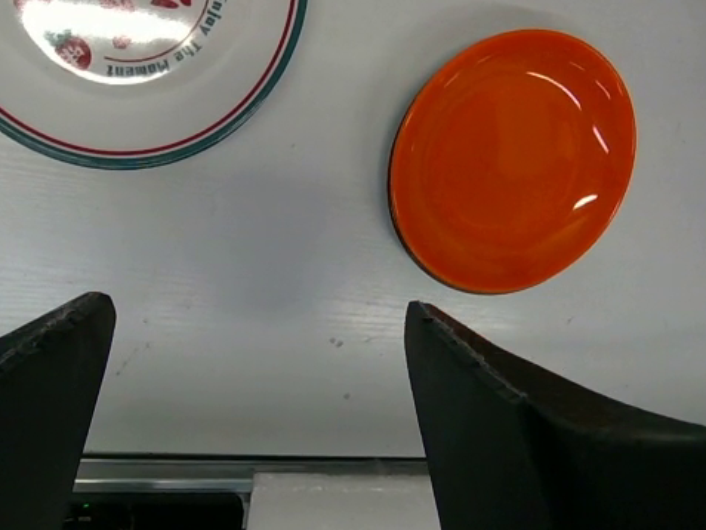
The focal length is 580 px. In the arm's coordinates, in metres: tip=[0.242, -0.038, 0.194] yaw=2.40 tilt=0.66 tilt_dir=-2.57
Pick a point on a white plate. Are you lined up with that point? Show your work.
White plate: at (116, 21)
Where the gripper would land if lowered straight down: (204, 196)
Offset right in the image ≈ -0.041 m
Offset up in the image ≈ 0.088 m
Image right, in the arm's axes = (cos(yaw), sin(yaw)) = (cos(2.40), sin(2.40)) = (-0.737, 0.675)
Image up, in the arm's axes = (-sin(yaw), cos(yaw)) = (-0.675, -0.737)
Move = offset right × image right + offset up × image up = -0.041 × (-0.737, 0.675) + 0.088 × (-0.675, -0.737) = (-0.029, -0.093) m
Goal = tip + move = (0.242, -0.038) + (-0.029, -0.093) = (0.213, -0.131) m
Length of the move = √((-0.029)² + (-0.093)²) = 0.097 m
Lined up (within 0.02 m)? 0.097 ≥ 0.02, so no
